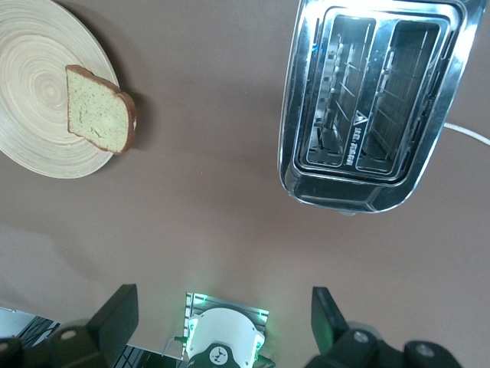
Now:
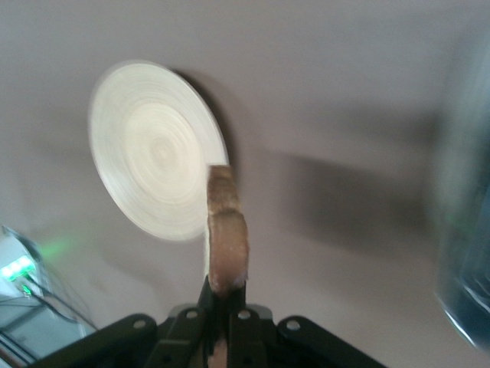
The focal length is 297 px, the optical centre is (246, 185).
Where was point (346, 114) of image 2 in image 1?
[221, 53]
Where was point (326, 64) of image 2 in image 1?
[203, 8]
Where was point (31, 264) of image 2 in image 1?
out of view
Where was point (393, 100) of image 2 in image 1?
[255, 43]
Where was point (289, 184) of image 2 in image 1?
[179, 116]
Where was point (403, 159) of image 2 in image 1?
[265, 91]
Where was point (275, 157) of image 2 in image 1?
[165, 92]
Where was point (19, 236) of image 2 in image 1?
out of view
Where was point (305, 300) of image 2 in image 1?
[200, 218]
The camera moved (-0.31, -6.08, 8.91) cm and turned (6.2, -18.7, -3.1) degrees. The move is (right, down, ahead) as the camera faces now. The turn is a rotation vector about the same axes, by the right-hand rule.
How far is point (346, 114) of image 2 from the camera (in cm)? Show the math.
Same point in image 1: (221, 53)
Lens distortion: small
Corrected for the turn = (221, 53) rotated by (-6.2, 18.7, 3.1) degrees = (325, 88)
Shift in y = 88 - 114 = -26 px
Pixels from centre = 88 - 185 = -97 px
Depth = (focal length * move down - pixels from centre * move ahead) / shift = (297 * (-6.08) - (-97) * 8.91) / (-26) = (-1805.76 - (-864.27)) / (-26) = -941.49 / (-26) = 36.2 cm
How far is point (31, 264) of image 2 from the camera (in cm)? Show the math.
Same point in image 1: out of view, so can't triangulate
Estimated depth ~ 98.8 cm
